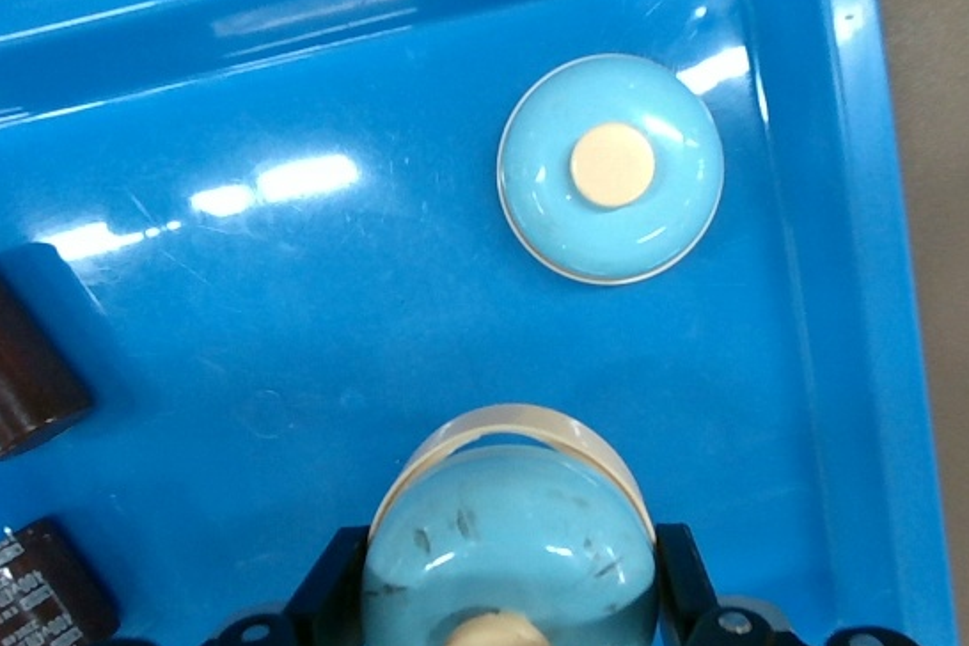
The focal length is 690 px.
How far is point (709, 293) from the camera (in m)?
0.21
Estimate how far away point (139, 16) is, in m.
0.18
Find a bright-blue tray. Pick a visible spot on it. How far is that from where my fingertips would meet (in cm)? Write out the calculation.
Where the fingertips would meet: at (512, 552), depth ~ 16.4 cm
Bright-blue tray: at (244, 130), depth ~ 21.1 cm
Forward = object depth - fingertip depth = 21.1 - 16.4 = 4.7 cm
Right of the fingertips ~ -8.6 cm
Down from the fingertips ~ -11.3 cm
Straight-line distance = sqrt(forward**2 + right**2 + down**2) = sqrt(4.7**2 + (-8.6)**2 + (-11.3)**2) = 15.0 cm
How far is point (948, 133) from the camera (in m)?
0.20
